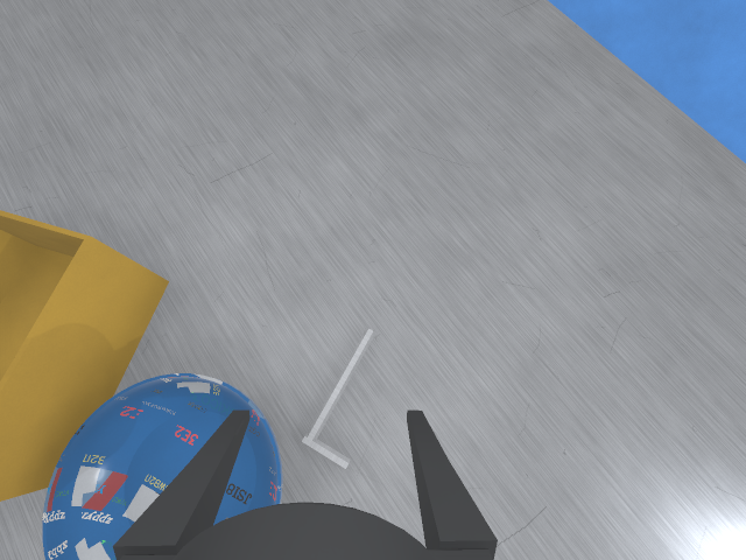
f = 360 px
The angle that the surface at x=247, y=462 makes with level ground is 0 deg.
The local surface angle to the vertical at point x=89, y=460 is 32 deg.
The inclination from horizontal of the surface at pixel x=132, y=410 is 54 deg.
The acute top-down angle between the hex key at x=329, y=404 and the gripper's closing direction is 61 deg.
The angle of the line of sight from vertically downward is 18 deg.
